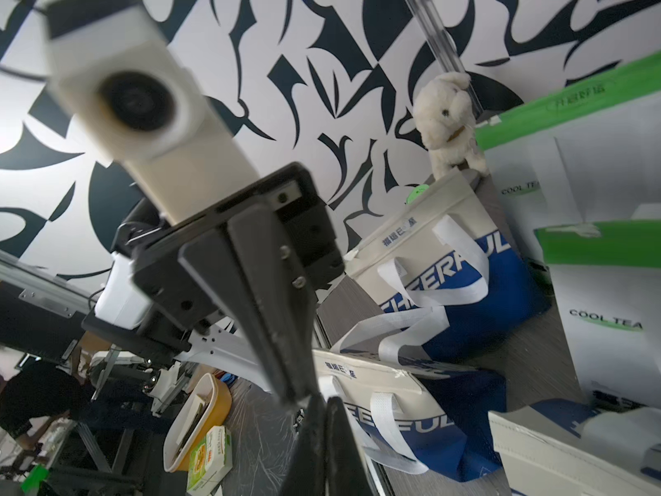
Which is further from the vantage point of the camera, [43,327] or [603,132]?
[43,327]

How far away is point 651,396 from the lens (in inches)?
9.02

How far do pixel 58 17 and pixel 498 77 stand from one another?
81.0 cm

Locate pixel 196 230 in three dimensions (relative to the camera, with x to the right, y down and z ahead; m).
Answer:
(-0.062, -0.008, 0.130)

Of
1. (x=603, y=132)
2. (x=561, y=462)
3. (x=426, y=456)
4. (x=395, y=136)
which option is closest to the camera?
(x=561, y=462)

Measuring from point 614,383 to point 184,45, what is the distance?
804mm

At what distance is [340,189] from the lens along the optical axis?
78.6 centimetres

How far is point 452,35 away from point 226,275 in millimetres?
810

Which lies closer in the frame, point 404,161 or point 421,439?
point 421,439

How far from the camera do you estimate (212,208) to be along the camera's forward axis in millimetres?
137

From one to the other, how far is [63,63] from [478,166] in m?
0.69

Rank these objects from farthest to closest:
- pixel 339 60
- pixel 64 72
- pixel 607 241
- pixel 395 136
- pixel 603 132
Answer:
1. pixel 395 136
2. pixel 339 60
3. pixel 603 132
4. pixel 607 241
5. pixel 64 72

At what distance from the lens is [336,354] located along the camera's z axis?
1.014 feet

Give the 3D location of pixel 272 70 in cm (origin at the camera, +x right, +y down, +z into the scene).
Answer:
(-13.0, -36.8, 62.5)

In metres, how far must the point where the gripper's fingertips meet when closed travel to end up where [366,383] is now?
0.22

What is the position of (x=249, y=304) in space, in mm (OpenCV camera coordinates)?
(-32, 20, 109)

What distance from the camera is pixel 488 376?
15.06 inches

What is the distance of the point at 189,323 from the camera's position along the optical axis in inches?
5.78

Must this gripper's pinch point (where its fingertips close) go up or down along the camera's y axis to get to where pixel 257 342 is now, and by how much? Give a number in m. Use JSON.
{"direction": "up", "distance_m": 0.019}

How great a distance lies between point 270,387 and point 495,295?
0.38 m

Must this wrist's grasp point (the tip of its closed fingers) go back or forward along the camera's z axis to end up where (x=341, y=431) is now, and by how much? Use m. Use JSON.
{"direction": "back", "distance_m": 0.021}

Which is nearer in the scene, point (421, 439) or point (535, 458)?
point (535, 458)

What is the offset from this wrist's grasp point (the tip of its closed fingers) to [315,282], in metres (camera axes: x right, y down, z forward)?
(-0.012, -0.032, 0.070)

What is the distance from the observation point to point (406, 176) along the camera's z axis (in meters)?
0.83

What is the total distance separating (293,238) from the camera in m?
0.16

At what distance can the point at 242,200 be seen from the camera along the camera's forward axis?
142 millimetres

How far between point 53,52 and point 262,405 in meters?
0.84
